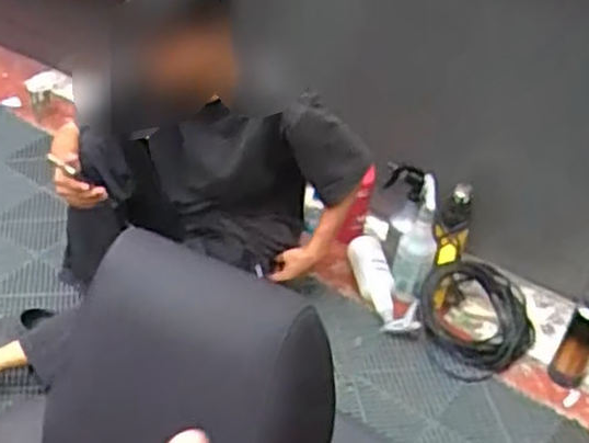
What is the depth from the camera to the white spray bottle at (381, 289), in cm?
190.5
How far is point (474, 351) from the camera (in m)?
1.792
